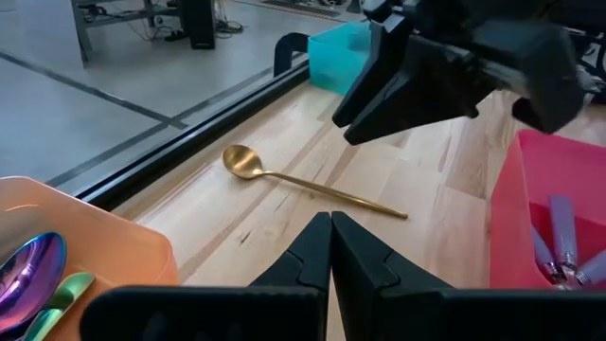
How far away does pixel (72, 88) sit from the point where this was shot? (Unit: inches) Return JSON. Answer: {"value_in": 95.1}
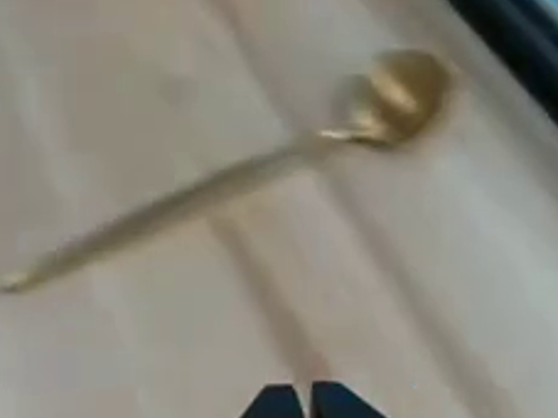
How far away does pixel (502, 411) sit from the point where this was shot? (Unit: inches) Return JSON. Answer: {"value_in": 9.4}
